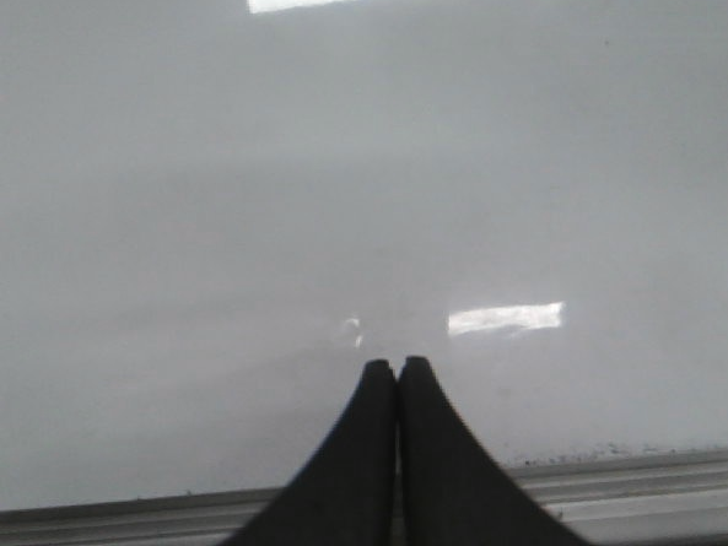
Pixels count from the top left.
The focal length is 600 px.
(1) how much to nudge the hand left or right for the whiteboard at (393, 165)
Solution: Left 0.1cm
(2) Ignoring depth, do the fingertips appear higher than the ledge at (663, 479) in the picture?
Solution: Yes
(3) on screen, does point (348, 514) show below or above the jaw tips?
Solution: Below
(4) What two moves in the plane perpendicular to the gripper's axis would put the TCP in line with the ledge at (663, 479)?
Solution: Right 6.6cm and down 3.9cm
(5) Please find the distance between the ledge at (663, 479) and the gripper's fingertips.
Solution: 8.0cm
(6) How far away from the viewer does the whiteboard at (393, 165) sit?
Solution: 15.2cm
